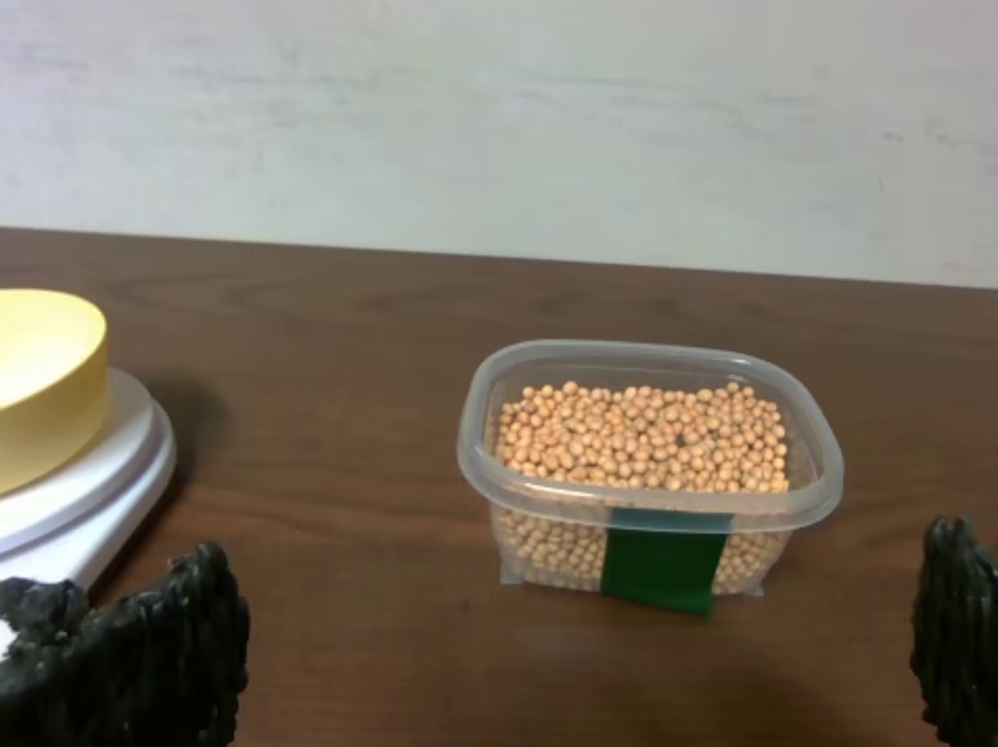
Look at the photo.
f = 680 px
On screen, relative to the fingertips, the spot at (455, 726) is lower.
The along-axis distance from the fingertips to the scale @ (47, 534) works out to 0.149 meters.
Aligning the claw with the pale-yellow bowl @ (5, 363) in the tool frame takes 0.276 meters to the left and 0.065 meters down.
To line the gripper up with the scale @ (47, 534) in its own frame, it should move 0.213 meters to the left and 0.106 meters down.
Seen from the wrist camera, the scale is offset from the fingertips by 0.213 meters to the left.
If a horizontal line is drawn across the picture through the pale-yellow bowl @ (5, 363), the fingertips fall below it.
